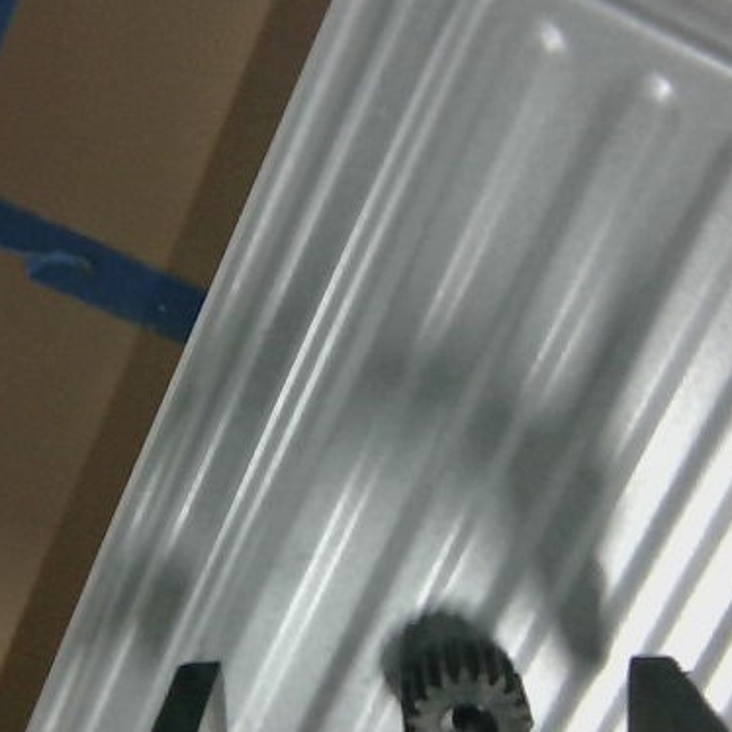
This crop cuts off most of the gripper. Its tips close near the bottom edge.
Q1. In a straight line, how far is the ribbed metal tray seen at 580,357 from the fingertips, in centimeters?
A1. 6.6

